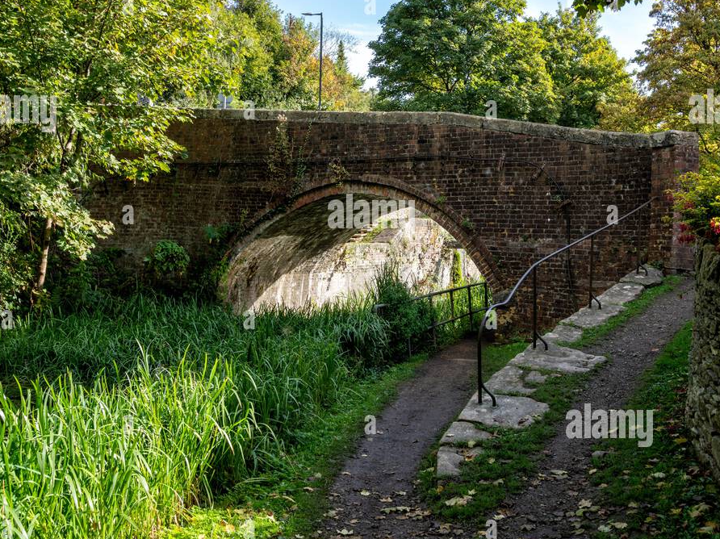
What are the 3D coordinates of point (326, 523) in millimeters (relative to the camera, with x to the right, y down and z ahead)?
(-243, 1858, 4665)

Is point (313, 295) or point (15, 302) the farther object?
point (313, 295)

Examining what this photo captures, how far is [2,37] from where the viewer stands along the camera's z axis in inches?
365

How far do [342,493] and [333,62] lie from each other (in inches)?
1403

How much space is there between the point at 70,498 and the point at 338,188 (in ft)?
31.5

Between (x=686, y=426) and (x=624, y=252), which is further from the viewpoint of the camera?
(x=624, y=252)

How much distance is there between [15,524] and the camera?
10.5 ft

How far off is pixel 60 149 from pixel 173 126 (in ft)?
12.0

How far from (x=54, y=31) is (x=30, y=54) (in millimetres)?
541

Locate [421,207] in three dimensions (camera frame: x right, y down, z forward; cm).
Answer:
(121, -121, 1226)

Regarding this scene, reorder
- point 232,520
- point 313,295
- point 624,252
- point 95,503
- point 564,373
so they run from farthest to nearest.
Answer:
1. point 313,295
2. point 624,252
3. point 564,373
4. point 232,520
5. point 95,503

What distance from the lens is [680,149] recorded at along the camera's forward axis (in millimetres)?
9677

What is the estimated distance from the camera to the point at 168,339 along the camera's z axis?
996 centimetres

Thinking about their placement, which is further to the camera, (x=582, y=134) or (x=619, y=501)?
(x=582, y=134)

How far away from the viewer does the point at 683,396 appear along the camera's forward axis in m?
5.57

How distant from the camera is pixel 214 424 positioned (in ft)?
16.8

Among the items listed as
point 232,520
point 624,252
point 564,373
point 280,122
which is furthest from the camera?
point 280,122

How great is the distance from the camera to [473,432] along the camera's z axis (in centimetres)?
562

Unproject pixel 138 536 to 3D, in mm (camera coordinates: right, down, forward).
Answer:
(-1381, 1663, 3998)

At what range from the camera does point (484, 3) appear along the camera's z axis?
21.6 metres

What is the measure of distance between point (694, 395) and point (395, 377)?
15.9 feet

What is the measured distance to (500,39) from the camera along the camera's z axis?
21.7 meters

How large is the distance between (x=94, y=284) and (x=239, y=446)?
9.69 metres
